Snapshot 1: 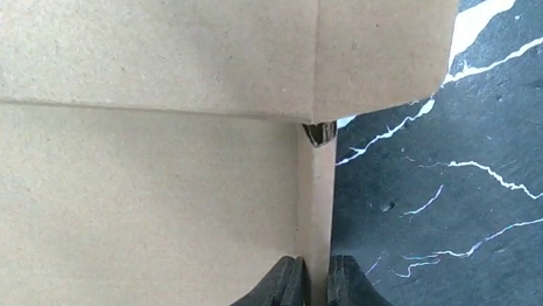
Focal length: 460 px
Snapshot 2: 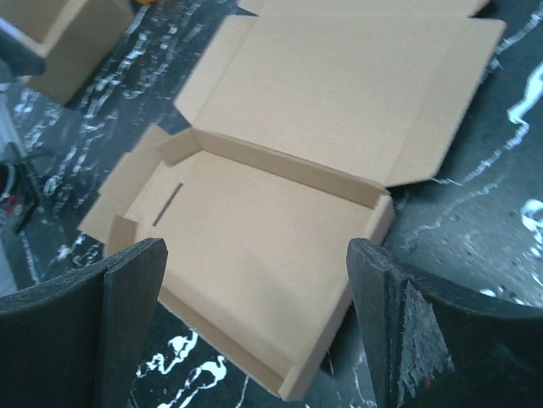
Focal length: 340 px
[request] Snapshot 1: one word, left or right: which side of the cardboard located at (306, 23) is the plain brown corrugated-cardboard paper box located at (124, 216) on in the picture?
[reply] left
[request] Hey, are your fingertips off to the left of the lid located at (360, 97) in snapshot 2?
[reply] Yep
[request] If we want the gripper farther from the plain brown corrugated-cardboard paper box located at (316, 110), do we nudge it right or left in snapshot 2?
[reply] left
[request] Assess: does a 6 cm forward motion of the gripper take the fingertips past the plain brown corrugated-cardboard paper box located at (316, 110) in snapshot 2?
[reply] Nope
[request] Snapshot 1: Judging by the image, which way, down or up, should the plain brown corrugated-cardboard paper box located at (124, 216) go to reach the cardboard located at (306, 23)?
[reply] up
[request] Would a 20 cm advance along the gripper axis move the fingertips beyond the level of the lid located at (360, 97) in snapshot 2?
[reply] Yep
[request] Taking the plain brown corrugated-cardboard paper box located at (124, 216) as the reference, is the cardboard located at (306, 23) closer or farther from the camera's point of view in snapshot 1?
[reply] closer
